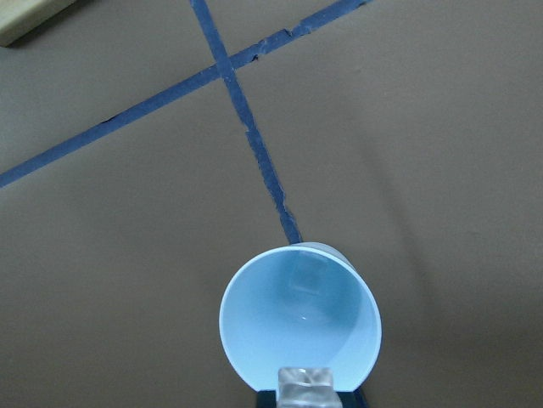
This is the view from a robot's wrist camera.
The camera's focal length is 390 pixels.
1. Along the viewing direction, how far away is the point at (415,65)? A rough figure will do.
about 25cm
2. Please determine whether the point at (78,265) is closer to the camera than the point at (289,28). Yes or no?
no
3. How far off is the point at (255,209) from whoever took this picture? A rough figure will do.
about 27cm
4. How long would a straight line from the point at (510,350) to the point at (529,247) be? A rough figure will do.
about 7cm
5. What's the z-distance of the point at (456,151) from the camera? A rough figure will do.
about 24cm
6. How far is the point at (529,247) from me, looking through this camera? A rough figure will do.
about 24cm
7. how far away is the point at (289,28) from the point at (78,265)
A rough figure will do.
about 23cm
8. How far does the point at (456,151) sit from the point at (255,209)? A rough figure will do.
about 13cm
